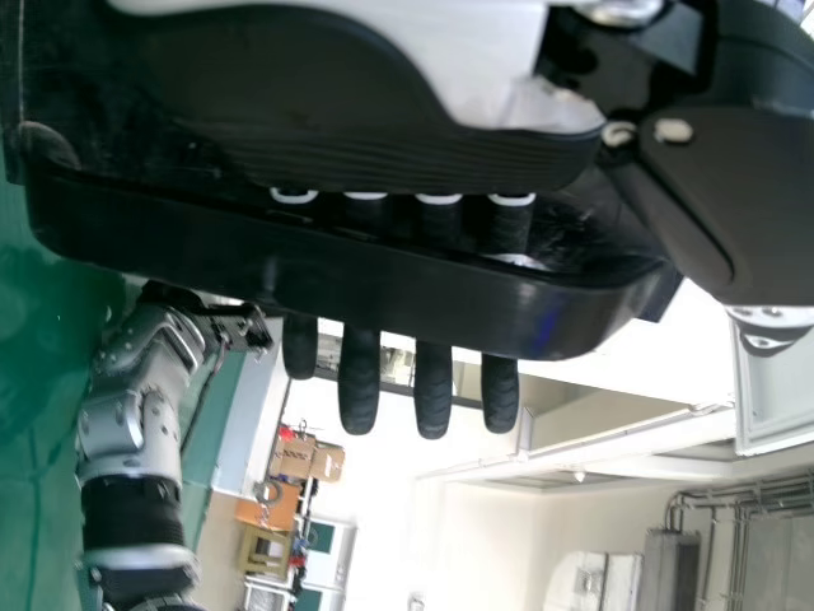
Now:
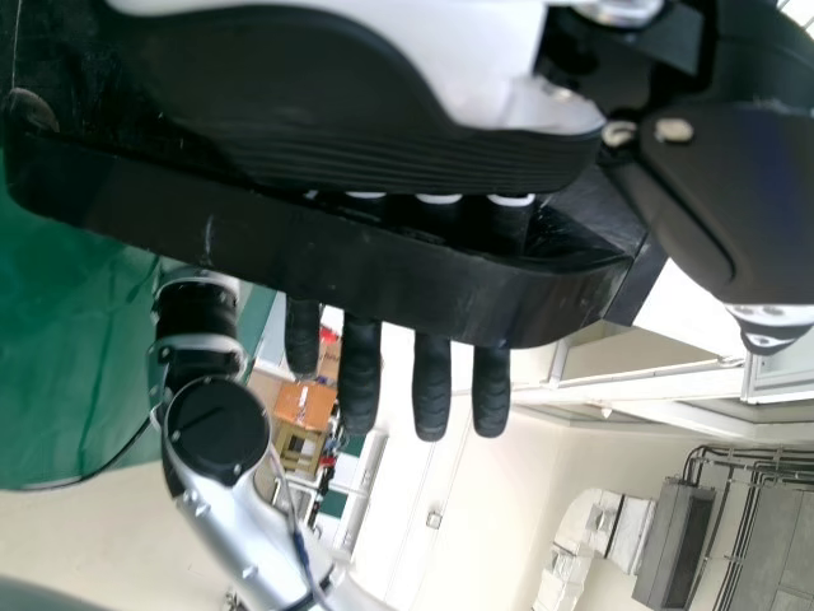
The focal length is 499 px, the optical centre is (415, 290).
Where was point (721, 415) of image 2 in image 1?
[696, 460]
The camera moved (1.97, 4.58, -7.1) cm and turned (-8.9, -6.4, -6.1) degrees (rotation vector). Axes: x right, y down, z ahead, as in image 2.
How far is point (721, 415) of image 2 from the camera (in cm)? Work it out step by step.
In image 1: (696, 460)
Lens distortion: too large to triangulate
Estimated depth: about 242.9 cm
